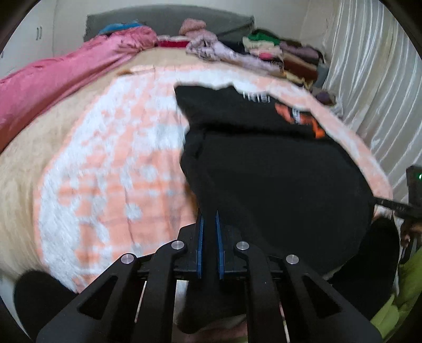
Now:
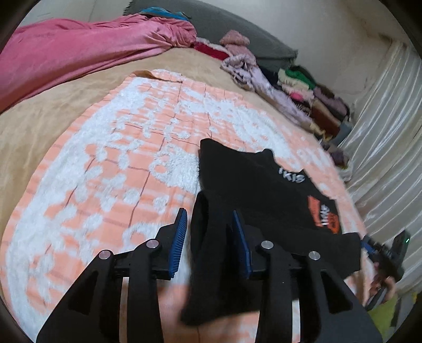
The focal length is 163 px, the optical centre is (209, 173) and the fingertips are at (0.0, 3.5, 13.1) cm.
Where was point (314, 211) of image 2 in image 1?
[283, 112]
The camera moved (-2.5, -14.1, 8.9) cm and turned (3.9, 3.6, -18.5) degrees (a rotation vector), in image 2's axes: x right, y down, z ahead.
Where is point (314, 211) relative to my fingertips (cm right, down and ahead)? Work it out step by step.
Match in image 1: (283, 112)
Lens distortion: too large to triangulate
Estimated depth ≈ 27.6 cm
Right of the camera ≈ 21.5 cm
Down from the camera ≈ 7.8 cm
From the fingertips = (right, down, depth) - fingertips = (21.5, 7.8, 27.6) - (0.0, 3.5, 13.1) = (21.5, 4.3, 14.5) cm
Between the fingers? no
